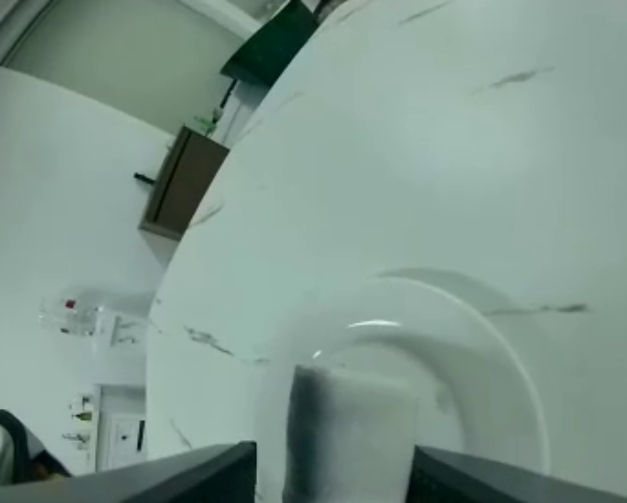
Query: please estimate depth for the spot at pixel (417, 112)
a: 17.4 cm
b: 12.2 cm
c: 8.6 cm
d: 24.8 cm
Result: a
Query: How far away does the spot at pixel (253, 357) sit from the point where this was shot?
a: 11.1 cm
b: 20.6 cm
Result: b
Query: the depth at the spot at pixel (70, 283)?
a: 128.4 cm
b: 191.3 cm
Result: b
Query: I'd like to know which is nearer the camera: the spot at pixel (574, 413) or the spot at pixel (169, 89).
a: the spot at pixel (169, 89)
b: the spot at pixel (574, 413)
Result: b
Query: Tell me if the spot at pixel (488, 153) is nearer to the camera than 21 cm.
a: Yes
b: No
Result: a
